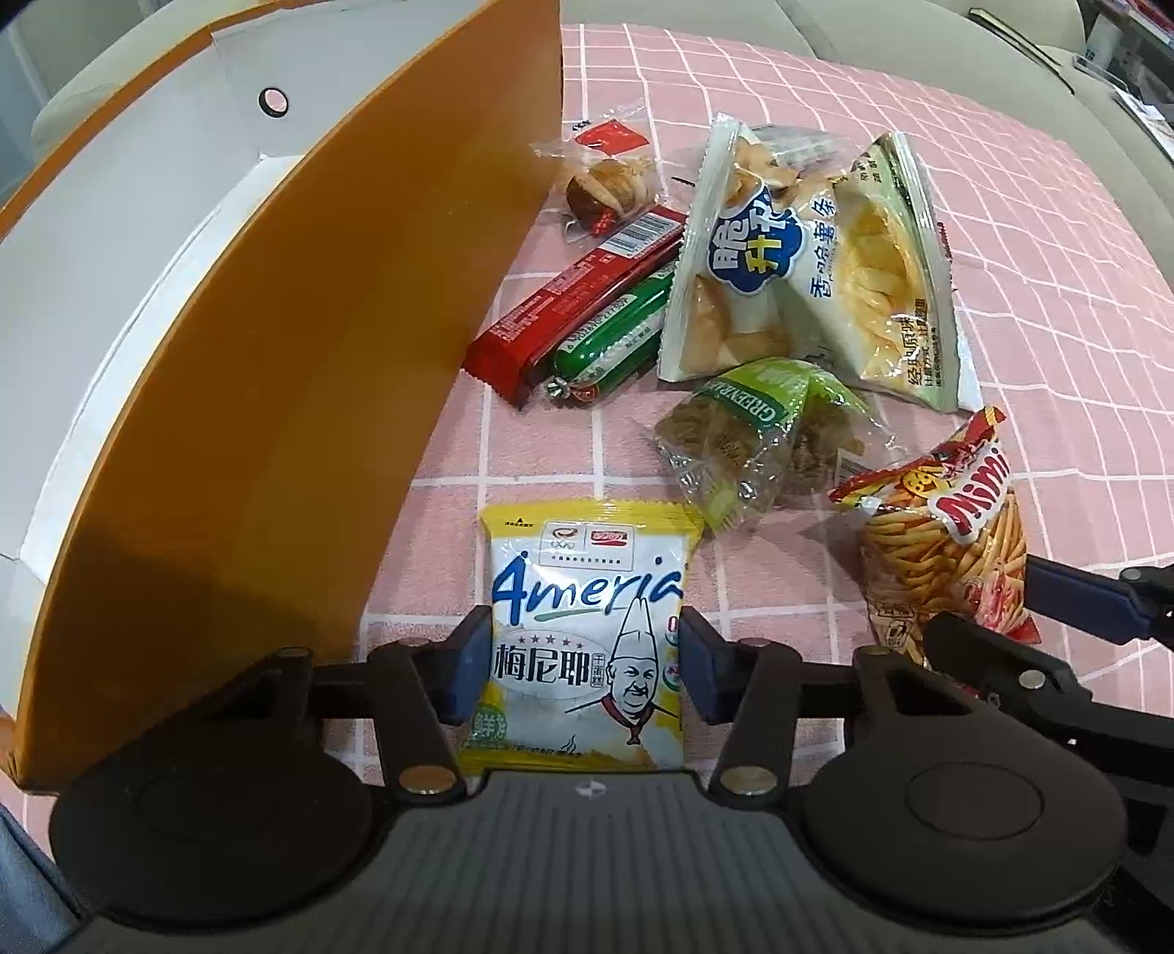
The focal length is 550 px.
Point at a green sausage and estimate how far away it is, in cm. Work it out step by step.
Position in the image: (610, 338)
Edge pixels: (600, 314), (643, 369)
Span in the image = √((643 − 600)² + (369 − 314)²) = 70 px
Actual span ≈ 2.5 cm
Depth = focal length × actual span / span in the image = 550 × 2.5 / 70 = 19.6 cm
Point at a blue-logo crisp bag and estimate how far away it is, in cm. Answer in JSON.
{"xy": [734, 272], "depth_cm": 16.2}
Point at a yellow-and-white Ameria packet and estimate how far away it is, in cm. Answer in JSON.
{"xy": [588, 632], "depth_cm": 14.8}
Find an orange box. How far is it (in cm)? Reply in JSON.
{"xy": [257, 412], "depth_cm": 9.3}
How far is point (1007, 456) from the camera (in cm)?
19.2
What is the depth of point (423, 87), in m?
0.107
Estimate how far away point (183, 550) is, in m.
0.079
